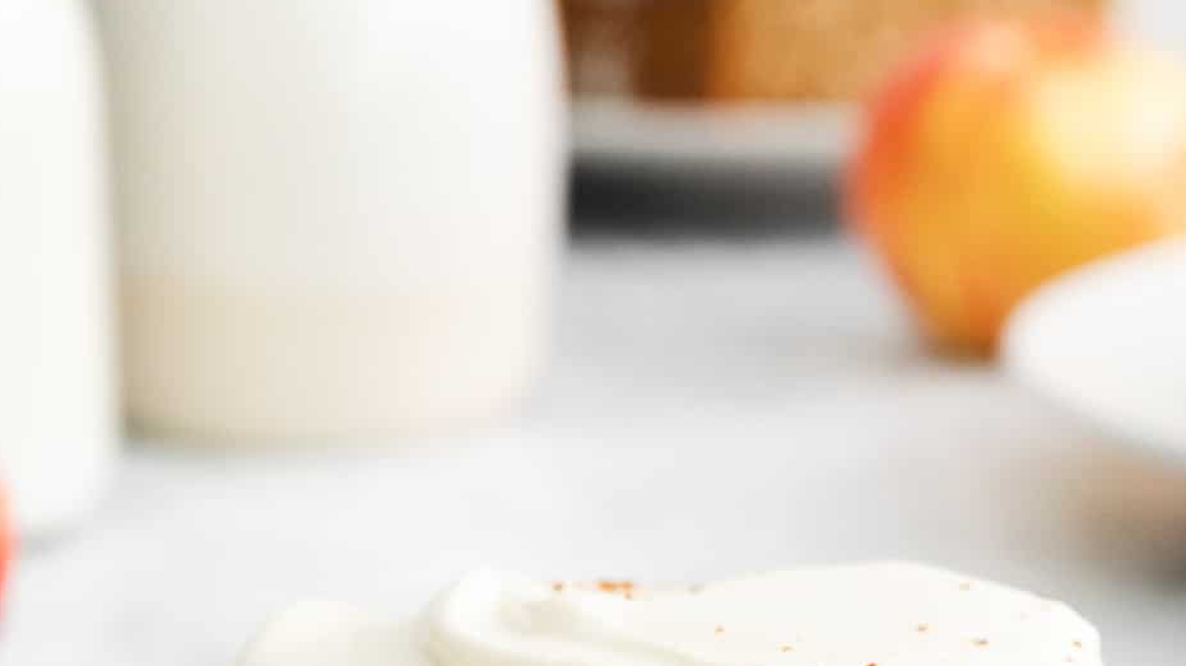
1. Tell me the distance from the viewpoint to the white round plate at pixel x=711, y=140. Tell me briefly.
Estimated at 80.1 centimetres.
